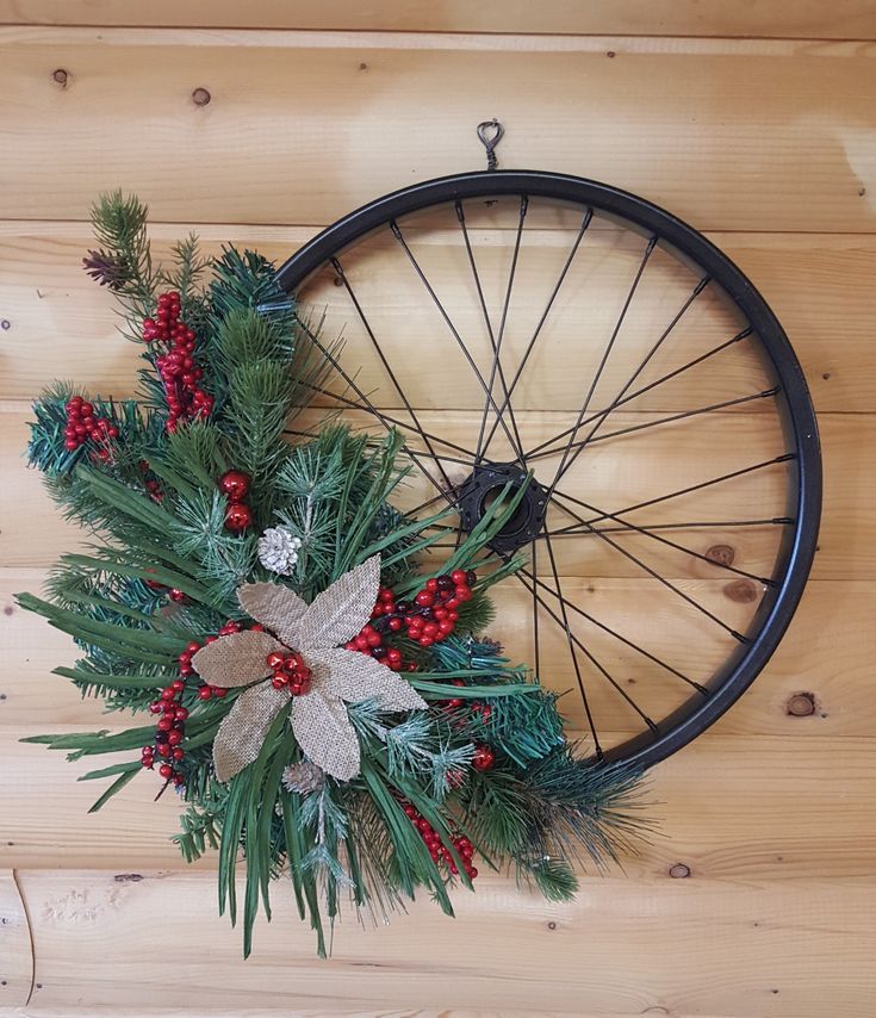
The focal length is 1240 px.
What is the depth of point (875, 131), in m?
0.915
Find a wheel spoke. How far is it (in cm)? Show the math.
Location: (489, 324)
Edges: (482, 458), (522, 196)
Size in the image = √((522 - 482)² + (458 - 196)²) = 265 px
Physical size ≈ 19.4 cm
Depth = focal length × physical size / size in the image = 1240 × 19.4 / 265 = 90.8 cm
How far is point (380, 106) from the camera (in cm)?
91.1
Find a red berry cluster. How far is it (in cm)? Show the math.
Location: (176, 362)
Edges: (162, 293), (190, 420)
Size in the image = √((190 - 162)² + (420 - 293)²) = 130 px
Physical size ≈ 8.6 cm
Depth = focal length × physical size / size in the image = 1240 × 8.6 / 130 = 82.0 cm
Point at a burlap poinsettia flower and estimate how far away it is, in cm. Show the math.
Location: (321, 660)
Edges: (216, 773), (378, 556)
Size in the image = √((378 - 216)² + (773 - 556)²) = 271 px
Physical size ≈ 17.2 cm
Depth = focal length × physical size / size in the image = 1240 × 17.2 / 271 = 78.7 cm
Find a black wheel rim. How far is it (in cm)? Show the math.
Location: (759, 328)
Edges: (468, 175), (783, 633)
Size in the image = √((783 - 468)² + (633 - 175)²) = 556 px
Physical size ≈ 38.7 cm
Depth = focal length × physical size / size in the image = 1240 × 38.7 / 556 = 86.3 cm
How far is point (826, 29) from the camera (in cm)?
90.9
